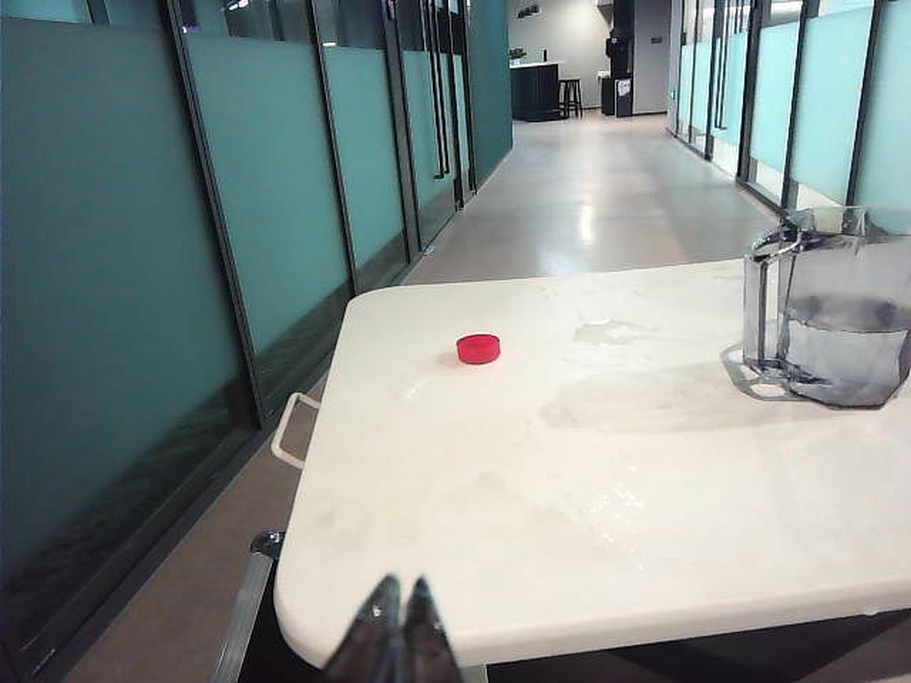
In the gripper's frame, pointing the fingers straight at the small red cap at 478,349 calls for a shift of 1.4 cm to the right and 15.6 cm down.
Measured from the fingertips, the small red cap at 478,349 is 38.4 cm away.
